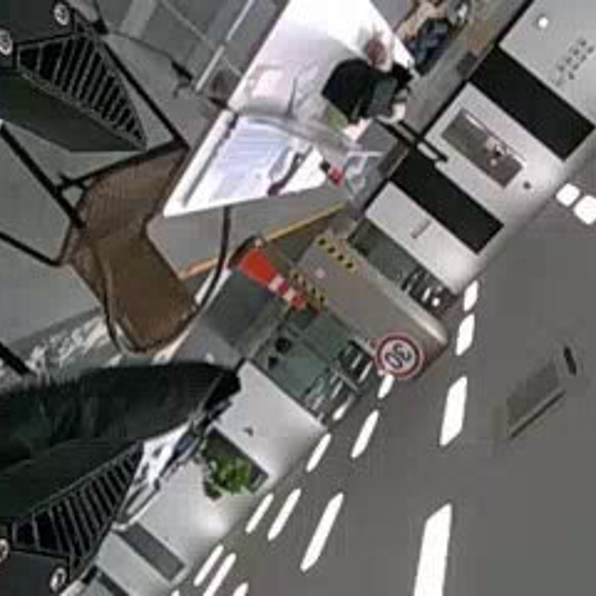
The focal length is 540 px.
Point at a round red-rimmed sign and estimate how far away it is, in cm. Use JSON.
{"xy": [398, 353], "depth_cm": 529.3}
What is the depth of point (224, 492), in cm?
947.2
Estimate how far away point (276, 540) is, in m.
8.061
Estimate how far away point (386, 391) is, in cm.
928.4
